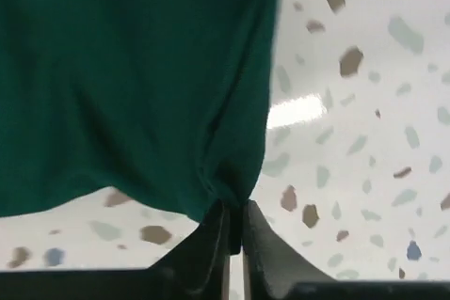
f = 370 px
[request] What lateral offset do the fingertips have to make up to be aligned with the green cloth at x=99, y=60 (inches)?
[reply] 3.0 inches left.
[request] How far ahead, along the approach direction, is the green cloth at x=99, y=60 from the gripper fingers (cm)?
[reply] 9.1 centimetres.
